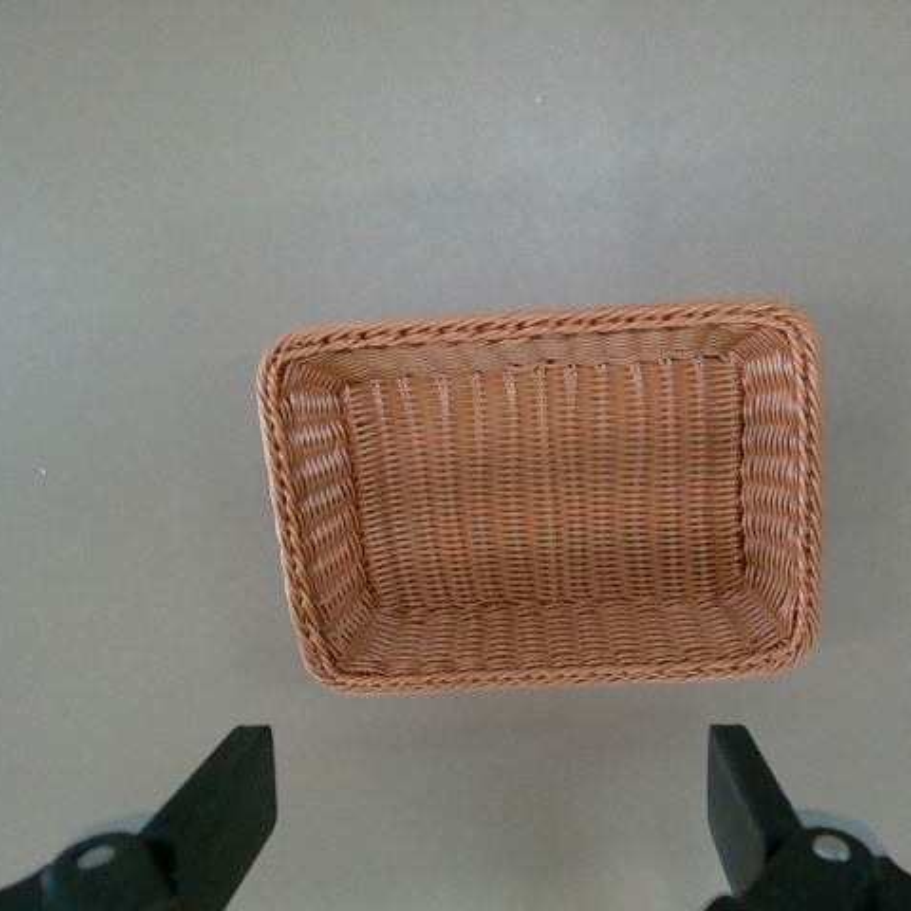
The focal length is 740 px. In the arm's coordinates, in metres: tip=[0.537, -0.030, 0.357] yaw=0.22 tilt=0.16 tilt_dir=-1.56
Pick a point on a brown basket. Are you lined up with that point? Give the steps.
Brown basket: pixel (574, 494)
Where the gripper would land: (541, 430)
Error right in the picture ≈ 0.022 m
Error up in the picture ≈ -0.046 m
Picture right, in the arm's axes = (cos(yaw), sin(yaw)) = (cos(0.22), sin(0.22)) = (0.976, 0.218)
Picture up, in the arm's axes = (-sin(yaw), cos(yaw)) = (-0.218, 0.976)
Move = error right · picture right + error up · picture up = 0.022 · (0.976, 0.218) + (-0.046) · (-0.218, 0.976) = (0.032, -0.040) m
Target = tip + move = (0.537, -0.030) + (0.032, -0.040) = (0.569, -0.070) m
Length of the move = √(0.032² + (-0.040)²) = 0.051 m
Lined up (within 0.02 m)? 0.051 ≥ 0.02, so no
